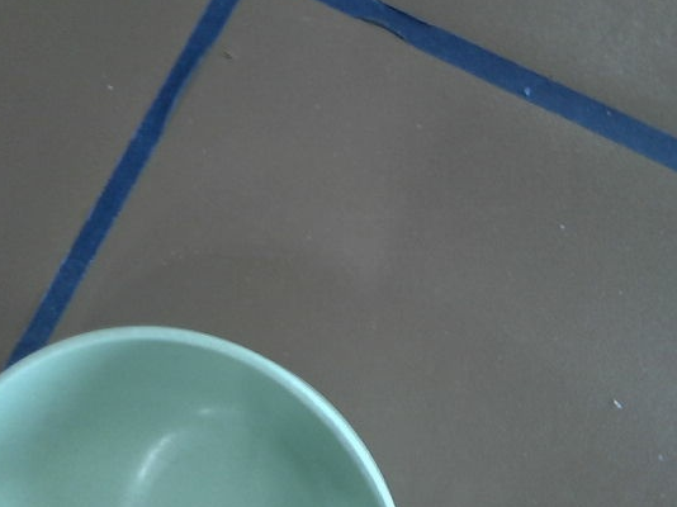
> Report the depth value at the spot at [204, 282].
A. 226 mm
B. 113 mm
A
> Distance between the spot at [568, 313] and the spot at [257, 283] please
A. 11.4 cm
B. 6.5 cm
A
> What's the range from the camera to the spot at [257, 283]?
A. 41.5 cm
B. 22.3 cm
B
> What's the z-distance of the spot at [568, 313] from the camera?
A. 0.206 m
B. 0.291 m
A
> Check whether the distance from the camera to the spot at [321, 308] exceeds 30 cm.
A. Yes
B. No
B
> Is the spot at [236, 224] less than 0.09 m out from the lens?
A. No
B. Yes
A
